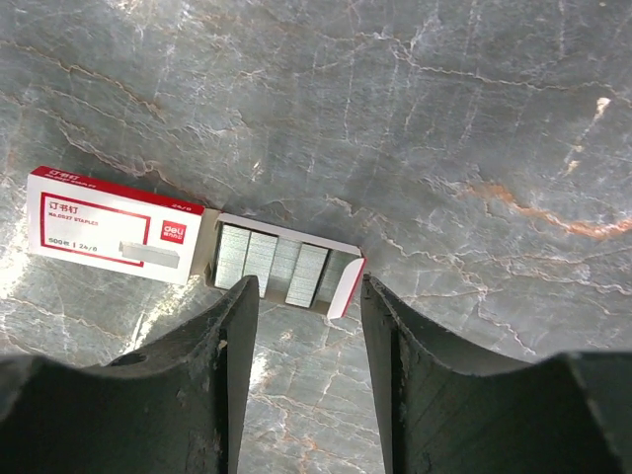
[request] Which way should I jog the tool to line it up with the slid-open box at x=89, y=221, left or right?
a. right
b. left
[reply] b. left
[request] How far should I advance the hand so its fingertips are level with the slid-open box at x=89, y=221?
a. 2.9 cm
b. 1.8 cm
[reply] a. 2.9 cm
